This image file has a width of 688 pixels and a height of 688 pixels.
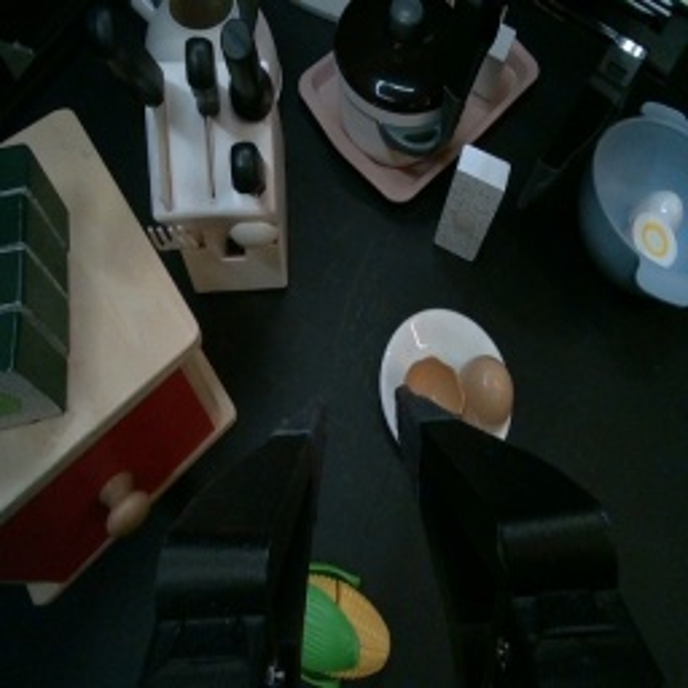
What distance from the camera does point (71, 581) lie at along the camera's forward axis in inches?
10.66

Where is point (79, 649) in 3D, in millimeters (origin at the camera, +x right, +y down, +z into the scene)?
(-167, 143, 262)

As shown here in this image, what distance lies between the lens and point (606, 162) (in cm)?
35.9

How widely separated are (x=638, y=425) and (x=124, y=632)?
0.384 meters

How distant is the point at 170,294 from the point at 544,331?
28.5cm

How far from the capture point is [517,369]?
0.333 metres

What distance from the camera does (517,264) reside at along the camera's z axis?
362 mm

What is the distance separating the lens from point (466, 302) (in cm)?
34.9

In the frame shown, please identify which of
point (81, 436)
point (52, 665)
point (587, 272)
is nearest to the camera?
point (81, 436)

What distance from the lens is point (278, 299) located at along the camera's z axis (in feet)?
1.113

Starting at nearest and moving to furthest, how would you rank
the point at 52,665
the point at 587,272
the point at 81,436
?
the point at 81,436 < the point at 52,665 < the point at 587,272

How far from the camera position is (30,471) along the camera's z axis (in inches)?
7.12

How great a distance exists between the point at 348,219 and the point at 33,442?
10.09 inches

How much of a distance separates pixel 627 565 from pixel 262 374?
0.927ft

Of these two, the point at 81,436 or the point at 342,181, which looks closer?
the point at 81,436

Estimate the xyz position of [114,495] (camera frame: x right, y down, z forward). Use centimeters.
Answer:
(-13.0, 6.3, 23.5)

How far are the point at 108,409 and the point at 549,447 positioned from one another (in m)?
0.293

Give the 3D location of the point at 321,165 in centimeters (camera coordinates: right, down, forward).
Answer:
(-2.2, -12.4, 38.1)

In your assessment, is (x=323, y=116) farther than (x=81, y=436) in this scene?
Yes

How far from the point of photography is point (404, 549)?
11.40 inches

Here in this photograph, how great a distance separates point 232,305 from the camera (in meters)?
0.336

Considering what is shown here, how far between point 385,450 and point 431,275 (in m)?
0.119

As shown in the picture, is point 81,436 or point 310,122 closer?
point 81,436
